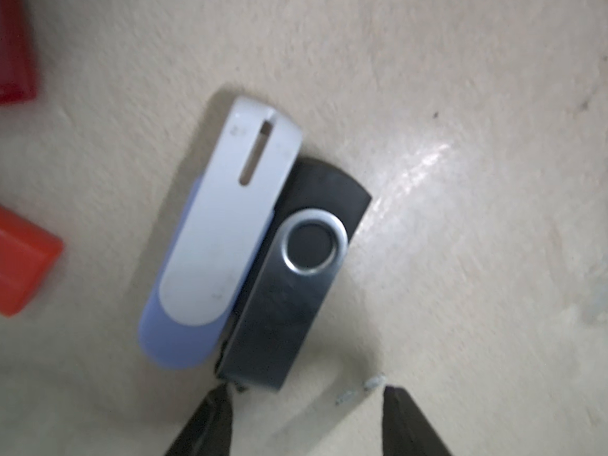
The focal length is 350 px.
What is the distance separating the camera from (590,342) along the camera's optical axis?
116 mm

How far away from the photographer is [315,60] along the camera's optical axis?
75 mm

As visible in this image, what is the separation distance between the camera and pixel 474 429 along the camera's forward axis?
0.117 m

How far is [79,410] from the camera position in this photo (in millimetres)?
91

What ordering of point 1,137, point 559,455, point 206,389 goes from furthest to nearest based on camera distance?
point 559,455 → point 206,389 → point 1,137

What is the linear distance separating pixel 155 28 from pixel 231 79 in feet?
0.055

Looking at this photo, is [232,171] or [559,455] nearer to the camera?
[232,171]

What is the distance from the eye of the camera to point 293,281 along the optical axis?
80 mm

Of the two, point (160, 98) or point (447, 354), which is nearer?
point (160, 98)

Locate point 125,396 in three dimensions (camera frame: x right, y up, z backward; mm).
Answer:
(-44, -38, -91)

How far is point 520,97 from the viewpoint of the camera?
0.086 metres

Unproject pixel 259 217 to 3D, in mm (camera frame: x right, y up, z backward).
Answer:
(-9, 2, -76)

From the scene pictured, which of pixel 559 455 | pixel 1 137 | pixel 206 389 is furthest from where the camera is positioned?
pixel 559 455

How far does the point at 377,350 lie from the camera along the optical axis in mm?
99

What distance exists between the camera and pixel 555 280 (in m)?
0.105

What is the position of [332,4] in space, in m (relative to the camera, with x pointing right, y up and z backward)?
(0.006, 0.045, -0.073)

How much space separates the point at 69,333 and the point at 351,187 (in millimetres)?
72

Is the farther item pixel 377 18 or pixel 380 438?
pixel 380 438

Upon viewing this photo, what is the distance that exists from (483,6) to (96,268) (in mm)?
104

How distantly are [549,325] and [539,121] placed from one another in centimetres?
6.0

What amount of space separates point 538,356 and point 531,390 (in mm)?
12

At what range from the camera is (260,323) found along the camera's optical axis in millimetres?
81

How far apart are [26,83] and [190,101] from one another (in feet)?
0.094
